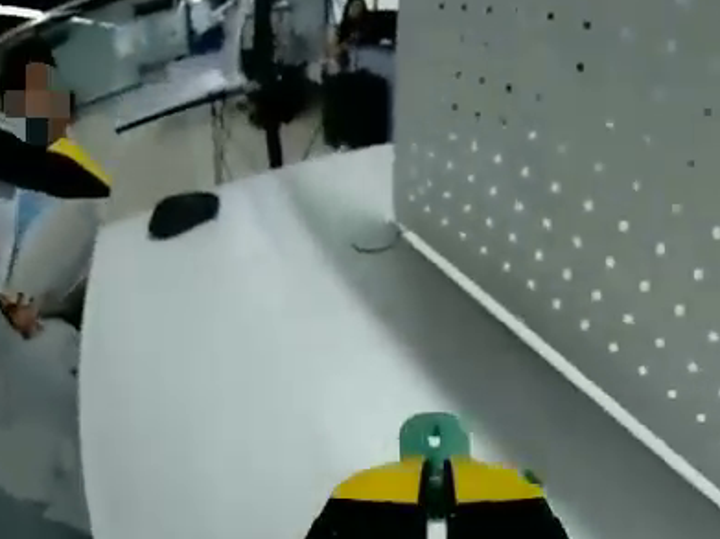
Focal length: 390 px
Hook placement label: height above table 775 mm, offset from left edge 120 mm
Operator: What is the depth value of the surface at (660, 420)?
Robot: The surface at (660, 420) has a depth from the camera of 18.2cm.
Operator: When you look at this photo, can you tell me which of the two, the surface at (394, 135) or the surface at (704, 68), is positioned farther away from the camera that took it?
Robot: Checking the surface at (394, 135) against the surface at (704, 68), the farther from the camera turns out to be the surface at (394, 135).
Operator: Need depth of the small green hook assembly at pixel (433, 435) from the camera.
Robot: The small green hook assembly at pixel (433, 435) has a depth from the camera of 12.0cm.
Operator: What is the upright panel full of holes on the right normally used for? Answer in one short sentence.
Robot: It is normally used for hanging tools or other items on hooks.
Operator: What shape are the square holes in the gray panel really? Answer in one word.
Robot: Round
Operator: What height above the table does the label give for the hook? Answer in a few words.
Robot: 775 mm
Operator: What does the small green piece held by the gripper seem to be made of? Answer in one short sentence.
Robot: It seems to be made of plastic.
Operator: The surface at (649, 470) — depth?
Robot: From where the picture was taken, the surface at (649, 470) is about 17.8cm away.
